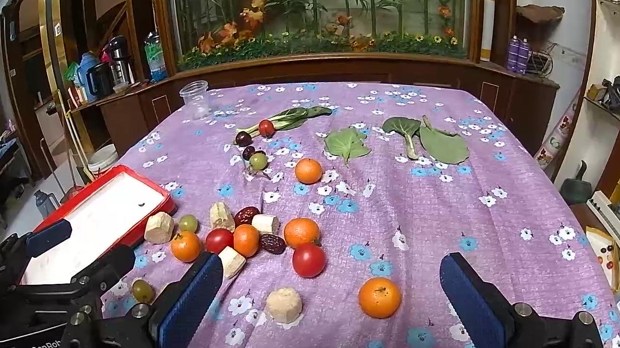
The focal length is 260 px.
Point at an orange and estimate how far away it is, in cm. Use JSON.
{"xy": [379, 296], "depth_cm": 19.5}
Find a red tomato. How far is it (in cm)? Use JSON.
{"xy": [308, 257], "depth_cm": 23.2}
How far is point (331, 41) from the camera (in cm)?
129.7
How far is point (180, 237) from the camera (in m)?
0.245
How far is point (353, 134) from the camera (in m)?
0.447
